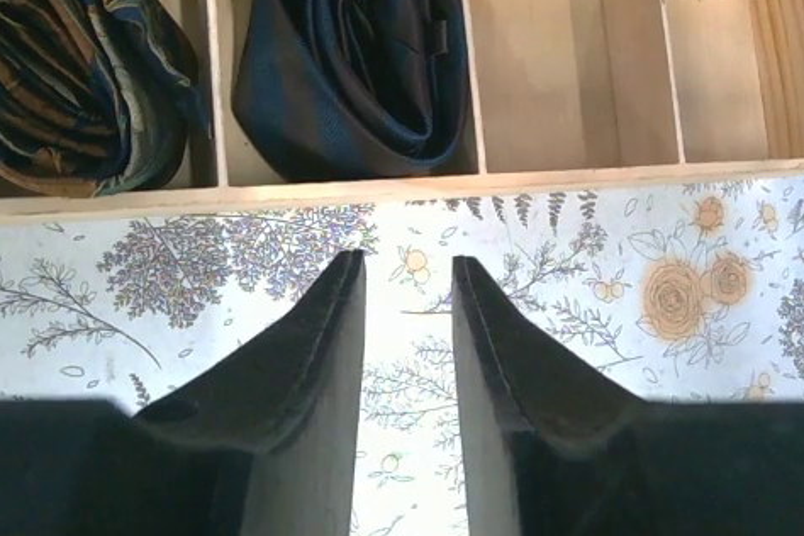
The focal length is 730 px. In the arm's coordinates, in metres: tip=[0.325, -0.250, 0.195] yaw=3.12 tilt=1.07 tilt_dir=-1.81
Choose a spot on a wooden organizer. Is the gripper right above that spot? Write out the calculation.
Wooden organizer: pixel (650, 72)
Spot straight below the gripper: (259, 281)
Error right in the picture ≈ 0.187 m
Error up in the picture ≈ 0.107 m
Picture right, in the arm's axes = (cos(yaw), sin(yaw)) = (cos(3.12), sin(3.12)) = (-1.000, 0.022)
Picture up, in the arm's axes = (-sin(yaw), cos(yaw)) = (-0.022, -1.000)
Move = error right × picture right + error up × picture up = 0.187 × (-1.000, 0.022) + 0.107 × (-0.022, -1.000) = (-0.189, -0.103) m
Goal = tip + move = (0.325, -0.250) + (-0.189, -0.103) = (0.136, -0.353) m
Distance to move = √((-0.189)² + (-0.103)²) = 0.215 m
Lined up (within 0.02 m)? 0.215 ≥ 0.02, so no
